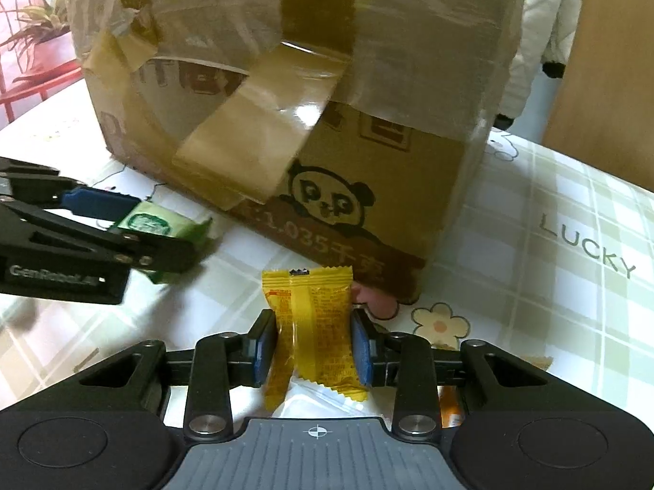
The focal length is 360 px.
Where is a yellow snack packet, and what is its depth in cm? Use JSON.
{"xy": [313, 328], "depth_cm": 13.0}
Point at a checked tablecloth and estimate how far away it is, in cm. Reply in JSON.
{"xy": [568, 295], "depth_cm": 18.0}
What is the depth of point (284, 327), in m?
0.133
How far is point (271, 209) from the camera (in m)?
0.188
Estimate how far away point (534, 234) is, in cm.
21.6
